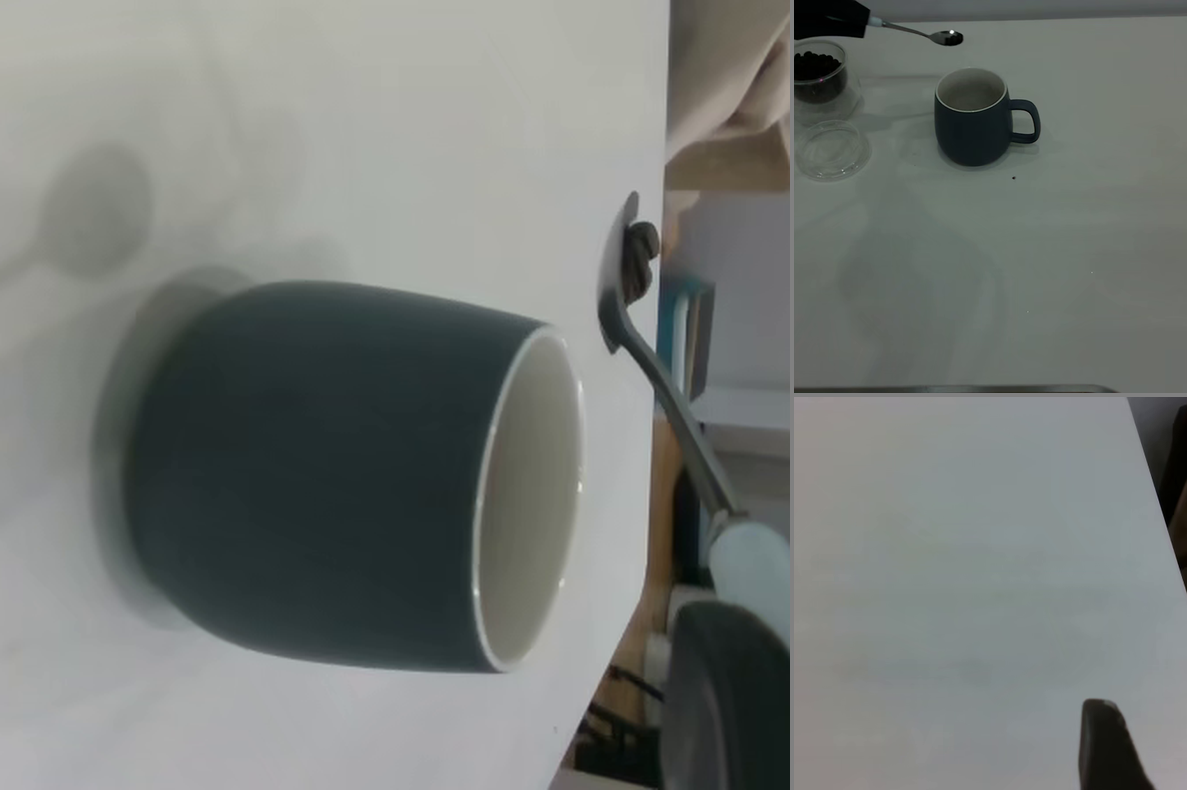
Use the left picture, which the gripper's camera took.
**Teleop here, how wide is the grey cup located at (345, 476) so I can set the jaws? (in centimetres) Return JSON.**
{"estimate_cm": 11.8}

